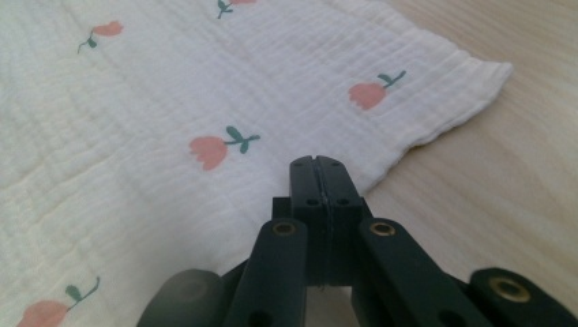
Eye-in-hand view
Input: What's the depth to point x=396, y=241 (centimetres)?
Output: 6.4
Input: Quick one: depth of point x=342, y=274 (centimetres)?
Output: 7.5
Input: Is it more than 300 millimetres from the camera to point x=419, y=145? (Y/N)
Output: N
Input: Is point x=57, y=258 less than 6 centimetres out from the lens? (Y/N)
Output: N
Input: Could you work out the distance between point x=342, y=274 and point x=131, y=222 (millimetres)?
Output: 85
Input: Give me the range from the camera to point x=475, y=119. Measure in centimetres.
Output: 12.5
